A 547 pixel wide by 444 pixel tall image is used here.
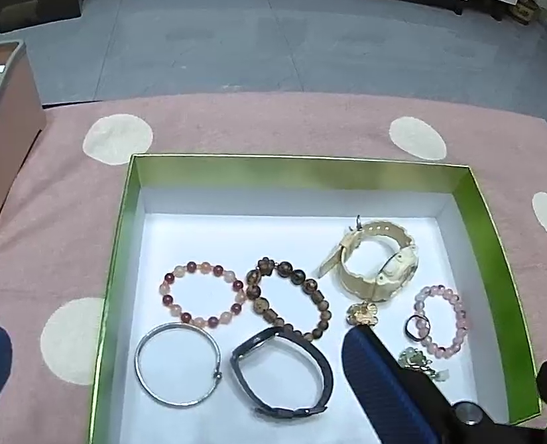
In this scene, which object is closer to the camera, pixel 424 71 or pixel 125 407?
pixel 125 407

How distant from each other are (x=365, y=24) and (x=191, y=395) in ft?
5.350

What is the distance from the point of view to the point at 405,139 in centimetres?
43.5

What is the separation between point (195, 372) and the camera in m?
0.263

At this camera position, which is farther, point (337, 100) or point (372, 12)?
point (372, 12)

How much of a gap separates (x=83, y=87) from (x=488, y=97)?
4.780ft

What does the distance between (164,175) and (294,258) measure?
4.79 inches

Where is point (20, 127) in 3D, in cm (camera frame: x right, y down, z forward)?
(-23.8, -9.2, 32.8)

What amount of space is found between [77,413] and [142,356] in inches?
2.45

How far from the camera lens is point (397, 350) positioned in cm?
29.6

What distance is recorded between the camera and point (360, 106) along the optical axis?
0.451 metres

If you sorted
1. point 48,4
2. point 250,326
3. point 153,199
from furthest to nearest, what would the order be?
point 48,4 > point 153,199 > point 250,326

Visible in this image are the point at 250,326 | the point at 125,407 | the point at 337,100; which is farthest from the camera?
the point at 337,100

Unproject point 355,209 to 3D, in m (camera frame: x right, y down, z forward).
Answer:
(0.071, -0.010, 0.348)

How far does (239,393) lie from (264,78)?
1095 mm

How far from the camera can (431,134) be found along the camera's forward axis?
1.465 feet

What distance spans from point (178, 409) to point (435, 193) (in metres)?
0.269

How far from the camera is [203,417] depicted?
24.7 cm

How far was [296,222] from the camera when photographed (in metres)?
0.347

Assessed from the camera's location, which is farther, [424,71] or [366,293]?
[424,71]

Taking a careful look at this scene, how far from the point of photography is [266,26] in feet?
4.558

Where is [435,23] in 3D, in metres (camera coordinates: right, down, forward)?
(0.812, -0.896, 1.652)

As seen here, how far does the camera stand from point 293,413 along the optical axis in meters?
0.243
